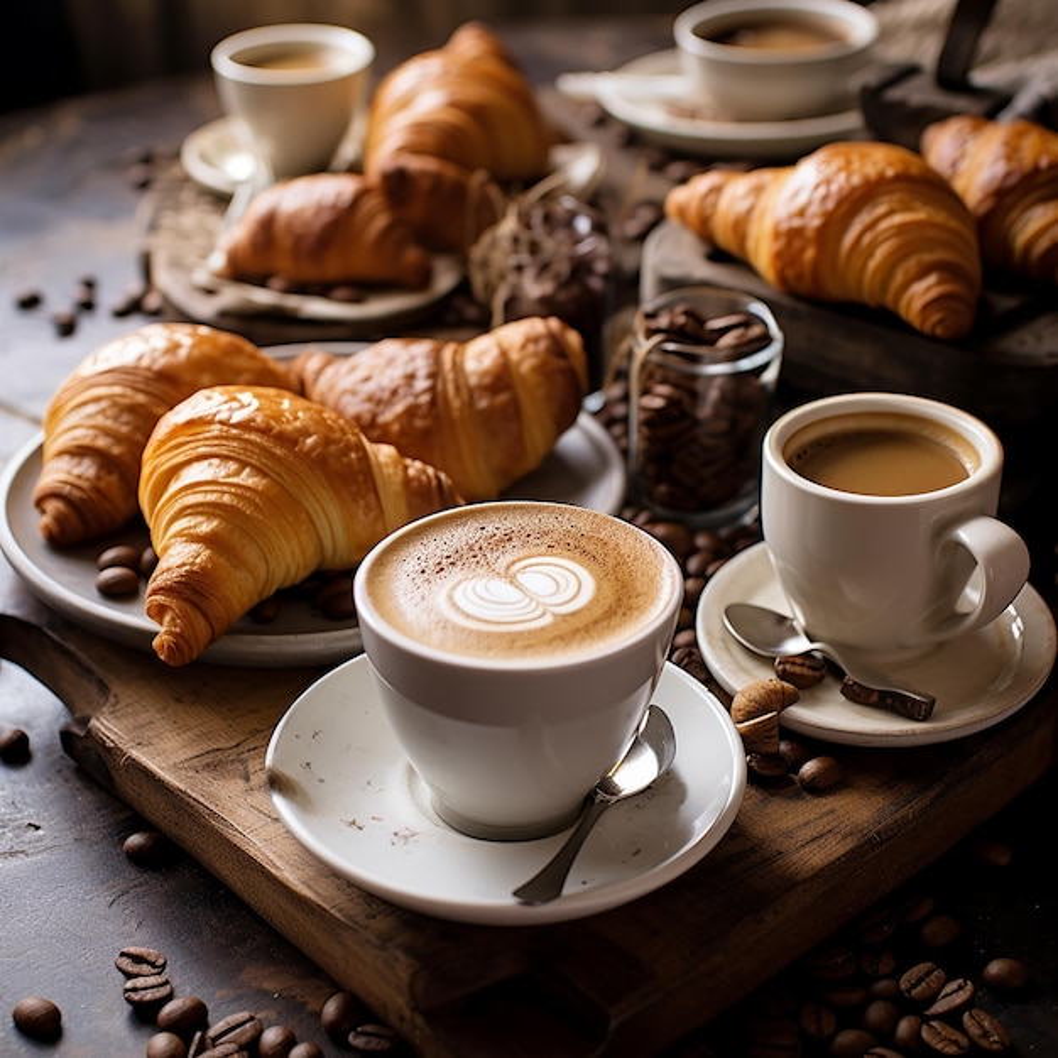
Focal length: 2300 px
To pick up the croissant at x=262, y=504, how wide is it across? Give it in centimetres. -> Around 7.5 centimetres.
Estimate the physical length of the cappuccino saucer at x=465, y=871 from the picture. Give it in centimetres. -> Around 13.8 centimetres.
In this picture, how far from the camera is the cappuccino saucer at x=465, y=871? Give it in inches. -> Around 26.6 inches.
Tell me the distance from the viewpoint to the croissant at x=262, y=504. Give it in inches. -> Around 31.3 inches.
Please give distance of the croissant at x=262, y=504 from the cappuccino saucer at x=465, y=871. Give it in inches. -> Around 7.0 inches.
